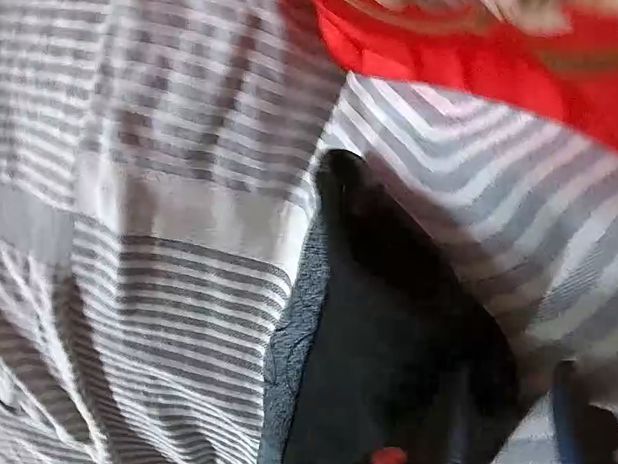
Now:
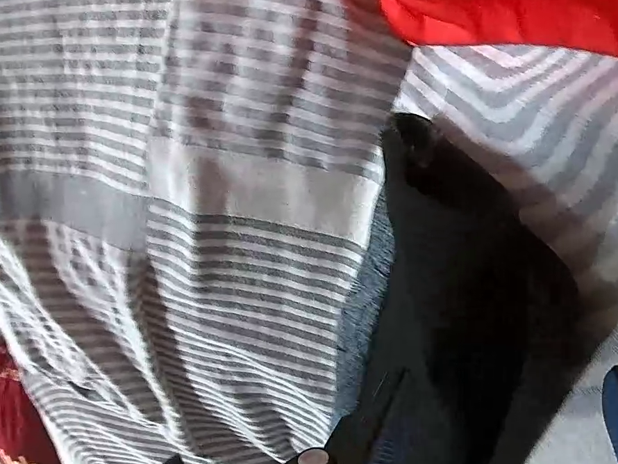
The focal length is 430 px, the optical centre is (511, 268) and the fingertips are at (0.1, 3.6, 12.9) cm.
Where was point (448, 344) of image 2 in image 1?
[385, 384]
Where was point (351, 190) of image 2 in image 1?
[277, 215]
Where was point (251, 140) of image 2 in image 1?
[181, 160]
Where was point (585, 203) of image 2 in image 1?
[521, 270]
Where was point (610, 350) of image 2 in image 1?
[542, 405]
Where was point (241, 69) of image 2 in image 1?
[176, 85]
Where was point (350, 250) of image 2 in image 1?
[275, 275]
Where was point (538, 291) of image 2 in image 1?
[476, 345]
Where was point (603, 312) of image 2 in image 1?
[534, 374]
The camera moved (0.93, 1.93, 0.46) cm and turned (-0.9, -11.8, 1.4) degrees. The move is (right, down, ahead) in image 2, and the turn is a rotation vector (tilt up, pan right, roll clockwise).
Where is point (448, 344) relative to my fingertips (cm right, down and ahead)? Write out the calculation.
Match in image 1: (385, 384)
Lens distortion: too large to triangulate
Estimated depth ≈ 14.3 cm
Right of the camera = (x − centre x) × depth ÷ focal length = (448 − 511) × 14.3 ÷ 430 = -2.1 cm
Down from the camera = (y − centre y) × depth ÷ focal length = (344 − 268) × 14.3 ÷ 430 = 2.5 cm
Offset = (right, down, depth) − fingertips = (-2.1, 2.5, 14.3) − (0.1, 3.6, 12.9) = (-2.2, -1.1, 1.4) cm
Between the fingers? no
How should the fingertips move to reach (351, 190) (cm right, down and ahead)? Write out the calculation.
Match in image 1: (277, 215)
Lens distortion: too large to triangulate
Estimated depth ≈ 31.0 cm
Right of the camera ≈ -12.4 cm
Down from the camera ≈ -6.0 cm
Offset = (right, down, depth) − fingertips = (-12.4, -6.0, 31.0) − (0.1, 3.6, 12.9) = (-12.5, -9.6, 18.1) cm
Between the fingers? no
